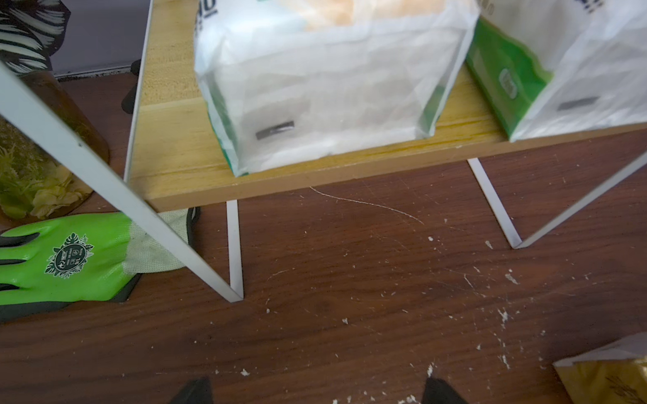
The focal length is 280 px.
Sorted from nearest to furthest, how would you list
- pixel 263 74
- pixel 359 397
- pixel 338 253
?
pixel 263 74 → pixel 359 397 → pixel 338 253

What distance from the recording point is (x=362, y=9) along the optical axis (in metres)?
0.085

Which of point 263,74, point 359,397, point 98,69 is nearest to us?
point 263,74

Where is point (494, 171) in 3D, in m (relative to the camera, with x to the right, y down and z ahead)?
(0.195, -0.031, 0.334)

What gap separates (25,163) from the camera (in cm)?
25.3

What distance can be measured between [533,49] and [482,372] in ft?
0.758

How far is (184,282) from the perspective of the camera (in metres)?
0.261

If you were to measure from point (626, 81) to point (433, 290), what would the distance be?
195mm

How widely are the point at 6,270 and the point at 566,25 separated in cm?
42.0

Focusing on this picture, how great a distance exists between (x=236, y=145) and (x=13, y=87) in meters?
0.060

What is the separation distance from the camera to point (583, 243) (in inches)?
11.65

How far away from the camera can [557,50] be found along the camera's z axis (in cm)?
10.8

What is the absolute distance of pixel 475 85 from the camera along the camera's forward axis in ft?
0.507

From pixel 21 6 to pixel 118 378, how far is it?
0.264 metres

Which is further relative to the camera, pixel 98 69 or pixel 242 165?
pixel 98 69

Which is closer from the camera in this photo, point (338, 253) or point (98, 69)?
point (338, 253)

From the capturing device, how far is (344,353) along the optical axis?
236 millimetres

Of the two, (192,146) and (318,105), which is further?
(192,146)

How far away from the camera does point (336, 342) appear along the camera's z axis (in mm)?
240

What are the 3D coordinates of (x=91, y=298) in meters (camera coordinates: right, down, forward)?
(-0.212, 0.082, 0.239)

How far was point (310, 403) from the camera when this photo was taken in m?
0.217

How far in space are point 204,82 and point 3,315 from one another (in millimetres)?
322

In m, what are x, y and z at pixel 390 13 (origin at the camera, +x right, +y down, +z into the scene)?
(0.019, -0.051, 0.087)
